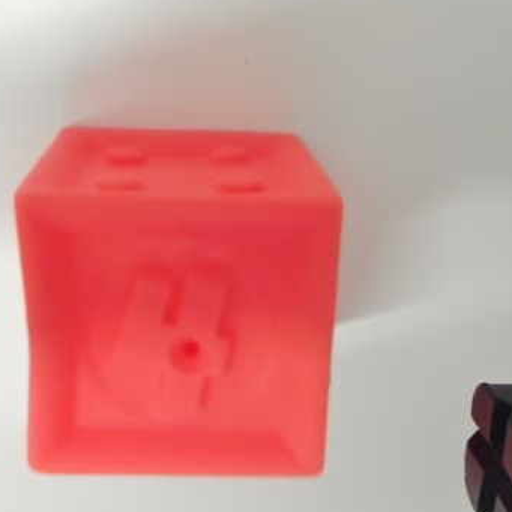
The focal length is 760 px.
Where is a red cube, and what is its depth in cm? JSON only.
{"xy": [180, 249], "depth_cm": 13.0}
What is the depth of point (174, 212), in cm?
12.8
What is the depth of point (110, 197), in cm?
12.7
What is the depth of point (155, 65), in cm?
16.8
